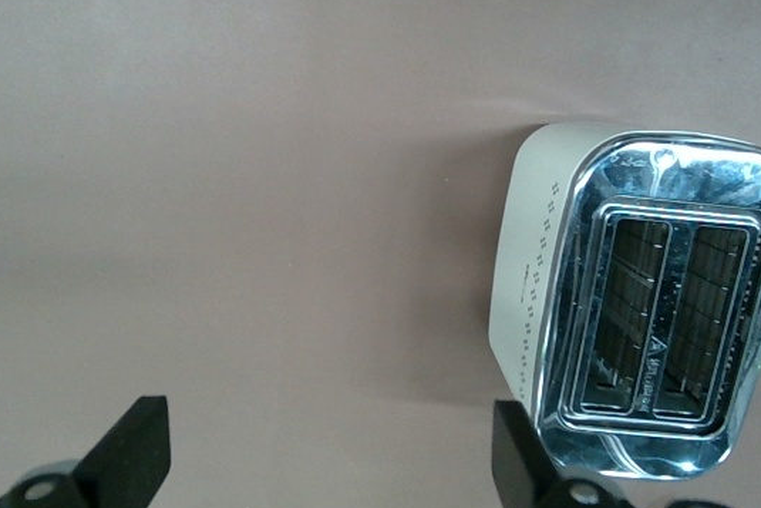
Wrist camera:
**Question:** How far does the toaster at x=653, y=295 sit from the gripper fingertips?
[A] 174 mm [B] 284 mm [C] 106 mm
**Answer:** [B]

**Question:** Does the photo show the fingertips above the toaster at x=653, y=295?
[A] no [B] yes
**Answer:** [A]

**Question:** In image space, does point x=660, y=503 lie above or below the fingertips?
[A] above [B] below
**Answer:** [B]

